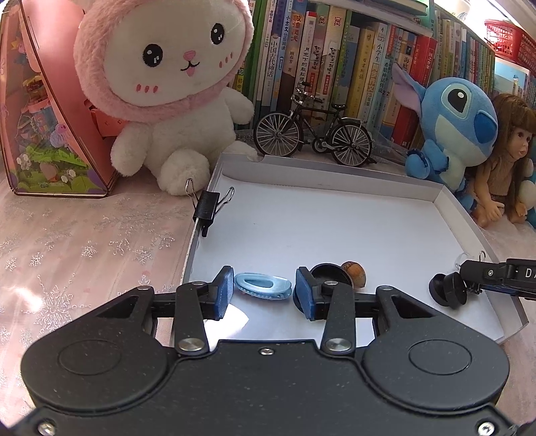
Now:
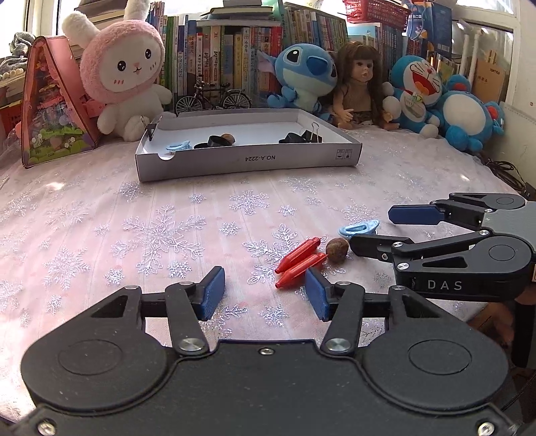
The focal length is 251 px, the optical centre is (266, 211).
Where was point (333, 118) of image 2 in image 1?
[477, 207]
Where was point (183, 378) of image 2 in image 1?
on the gripper
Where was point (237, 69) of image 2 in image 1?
[358, 84]
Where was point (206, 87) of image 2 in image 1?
[309, 102]
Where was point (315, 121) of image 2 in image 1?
[468, 225]
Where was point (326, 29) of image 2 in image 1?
[474, 57]
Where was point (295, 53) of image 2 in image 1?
[462, 96]
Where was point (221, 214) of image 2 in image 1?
out of view
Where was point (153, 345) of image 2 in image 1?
on the gripper
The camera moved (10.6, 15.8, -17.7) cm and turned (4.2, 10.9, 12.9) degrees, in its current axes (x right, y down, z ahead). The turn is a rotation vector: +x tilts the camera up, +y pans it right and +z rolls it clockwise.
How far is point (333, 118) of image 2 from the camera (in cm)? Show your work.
Match in image 1: (477, 207)
Lens distortion: too large to triangulate
Depth ≈ 52.4 cm
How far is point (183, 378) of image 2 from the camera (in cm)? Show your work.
Match in image 1: it moves with the camera, so can't triangulate
Depth ≈ 4.6 cm
